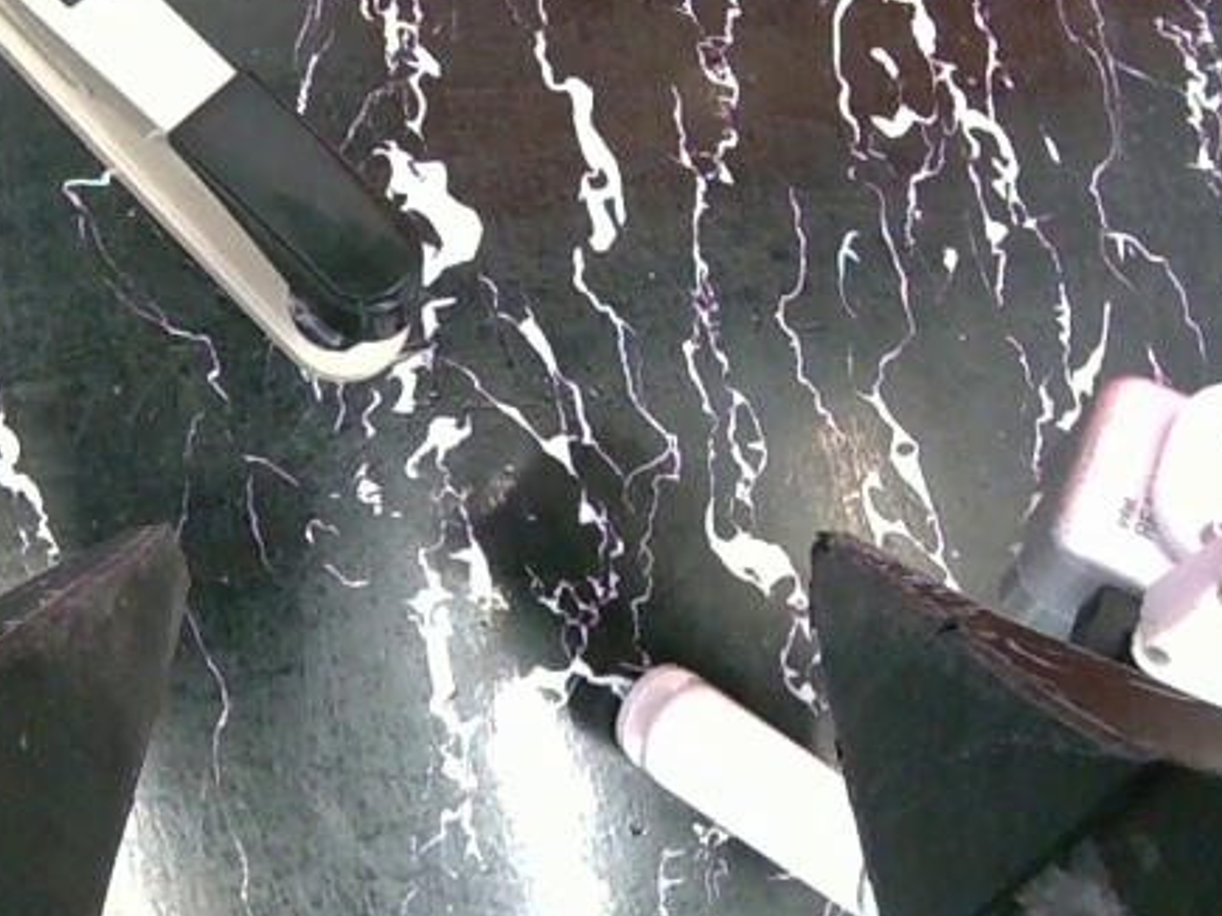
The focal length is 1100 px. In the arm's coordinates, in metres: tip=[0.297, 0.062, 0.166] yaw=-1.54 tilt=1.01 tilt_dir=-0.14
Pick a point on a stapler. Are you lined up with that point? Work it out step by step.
Stapler: pixel (147, 99)
Spot straight below the gripper: (344, 556)
Error right in the image ≈ -0.054 m
Error up in the image ≈ 0.102 m
Image right, in the arm's axes = (cos(yaw), sin(yaw)) = (cos(-1.54), sin(-1.54)) = (0.031, -1.000)
Image up, in the arm's axes = (-sin(yaw), cos(yaw)) = (1.000, 0.031)
Move = error right · image right + error up · image up = -0.054 · (0.031, -1.000) + 0.102 · (1.000, 0.031) = (0.100, 0.057) m
Goal = tip + move = (0.297, 0.062) + (0.100, 0.057) = (0.397, 0.119) m
Distance to move = √(0.100² + 0.057²) = 0.115 m
Lined up (within 0.02 m)? 0.115 ≥ 0.02, so no
